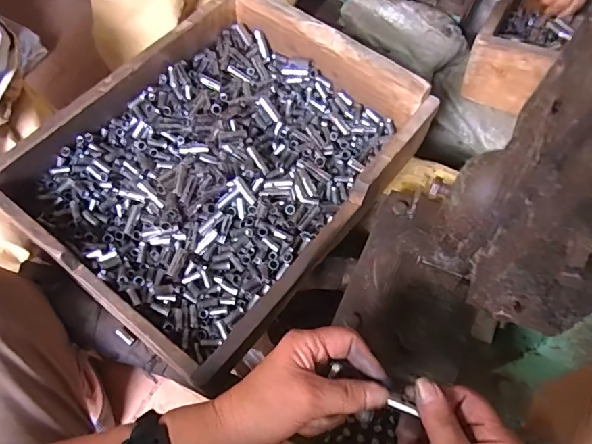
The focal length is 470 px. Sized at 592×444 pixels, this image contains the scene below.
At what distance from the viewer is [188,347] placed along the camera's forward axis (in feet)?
1.661

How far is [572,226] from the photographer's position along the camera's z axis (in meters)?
0.242

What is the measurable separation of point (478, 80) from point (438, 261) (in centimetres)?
33.0

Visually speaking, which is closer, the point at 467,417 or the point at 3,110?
the point at 467,417

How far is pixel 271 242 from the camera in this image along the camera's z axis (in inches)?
22.35

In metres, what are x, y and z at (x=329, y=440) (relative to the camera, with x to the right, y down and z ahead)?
(0.035, 0.234, 0.496)

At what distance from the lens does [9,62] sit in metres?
0.632

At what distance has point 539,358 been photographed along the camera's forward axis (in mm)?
448

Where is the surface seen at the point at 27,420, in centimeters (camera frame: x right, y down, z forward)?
(-26.3, 19.4, 43.2)

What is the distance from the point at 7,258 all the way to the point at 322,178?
43.9cm

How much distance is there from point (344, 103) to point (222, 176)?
0.694 ft

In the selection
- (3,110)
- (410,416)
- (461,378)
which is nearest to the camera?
(410,416)

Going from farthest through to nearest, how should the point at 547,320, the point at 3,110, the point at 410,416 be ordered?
the point at 3,110 → the point at 410,416 → the point at 547,320

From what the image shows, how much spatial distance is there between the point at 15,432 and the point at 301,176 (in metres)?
0.418

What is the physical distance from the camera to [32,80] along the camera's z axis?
1150mm

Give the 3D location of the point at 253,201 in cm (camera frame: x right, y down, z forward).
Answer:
(-5.4, -2.5, 57.9)

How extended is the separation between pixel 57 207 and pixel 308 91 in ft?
1.218

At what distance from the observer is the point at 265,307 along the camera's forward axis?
513 mm

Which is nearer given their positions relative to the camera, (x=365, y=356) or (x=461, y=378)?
(x=365, y=356)

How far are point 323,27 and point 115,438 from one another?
21.16 inches

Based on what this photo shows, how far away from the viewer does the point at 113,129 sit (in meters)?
0.617

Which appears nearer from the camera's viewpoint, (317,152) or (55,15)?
(317,152)

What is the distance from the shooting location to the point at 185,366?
0.463 meters
